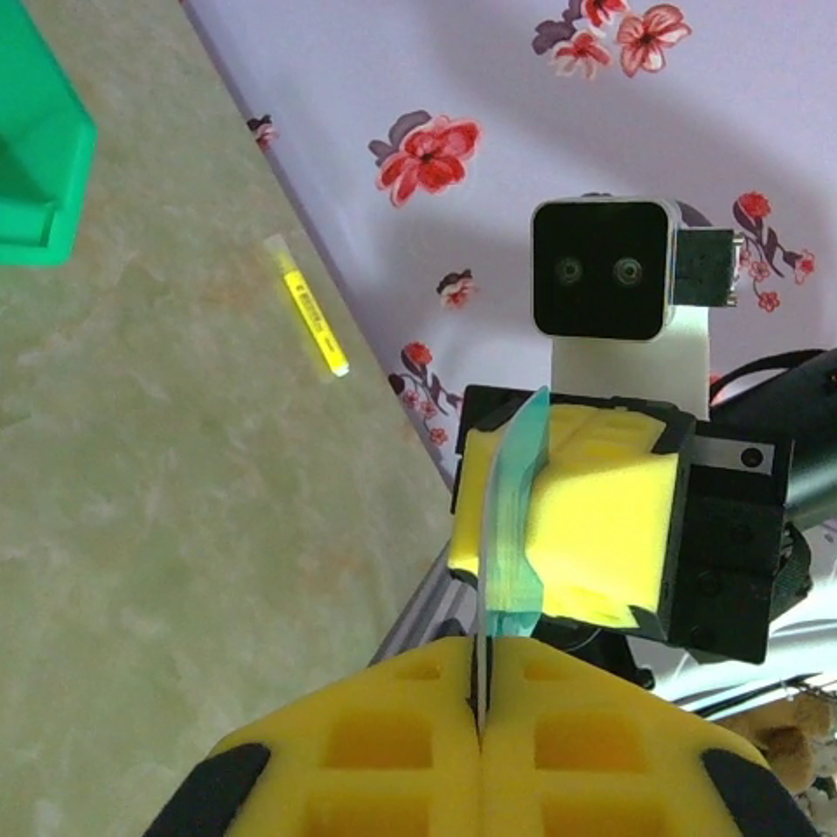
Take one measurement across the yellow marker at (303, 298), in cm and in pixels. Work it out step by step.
True span ≈ 13.4 cm
Edges: (271, 238), (344, 373)
Span in the image = √((344 − 271)² + (373 − 238)²) = 153 px
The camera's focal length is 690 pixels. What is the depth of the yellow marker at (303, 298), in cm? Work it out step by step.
Depth = focal length × true span ÷ span in the image = 690 × 13.4 ÷ 153 = 60.4 cm
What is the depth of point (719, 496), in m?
0.202
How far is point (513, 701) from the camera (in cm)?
7.1
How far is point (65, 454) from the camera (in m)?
0.315
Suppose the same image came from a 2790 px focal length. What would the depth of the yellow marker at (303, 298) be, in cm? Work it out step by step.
Depth = focal length × true span ÷ span in the image = 2790 × 13.4 ÷ 153 = 244.4 cm
